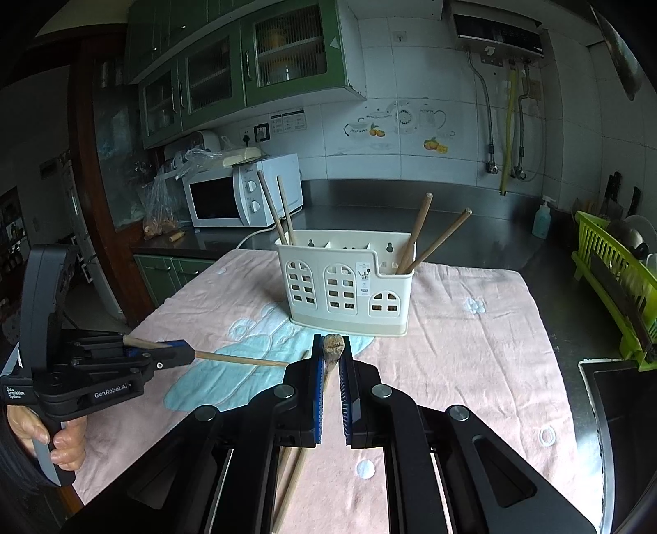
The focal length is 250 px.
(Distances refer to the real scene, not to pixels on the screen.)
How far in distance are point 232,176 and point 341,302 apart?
72.0 centimetres

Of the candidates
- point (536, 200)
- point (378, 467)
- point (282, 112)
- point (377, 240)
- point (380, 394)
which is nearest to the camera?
point (380, 394)

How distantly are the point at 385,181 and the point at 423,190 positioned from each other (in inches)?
6.48

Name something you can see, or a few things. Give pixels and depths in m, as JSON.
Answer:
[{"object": "microwave", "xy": [242, 193], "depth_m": 0.835}]

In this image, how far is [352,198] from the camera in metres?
1.08

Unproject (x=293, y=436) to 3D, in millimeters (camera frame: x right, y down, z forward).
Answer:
(-10, 48, 66)

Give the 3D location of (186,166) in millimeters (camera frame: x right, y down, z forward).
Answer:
(-602, -481, 877)

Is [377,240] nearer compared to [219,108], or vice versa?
[377,240]

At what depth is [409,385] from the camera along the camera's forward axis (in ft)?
0.96

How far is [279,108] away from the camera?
35.21 inches

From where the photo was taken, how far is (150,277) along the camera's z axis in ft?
3.50

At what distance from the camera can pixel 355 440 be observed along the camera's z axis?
6.6 cm

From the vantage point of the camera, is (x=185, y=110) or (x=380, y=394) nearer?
(x=380, y=394)

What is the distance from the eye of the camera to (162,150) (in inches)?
42.77

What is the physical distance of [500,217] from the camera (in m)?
0.87

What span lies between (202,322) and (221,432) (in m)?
0.43

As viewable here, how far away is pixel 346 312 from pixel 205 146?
1117 mm

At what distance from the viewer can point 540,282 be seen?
1.510 ft
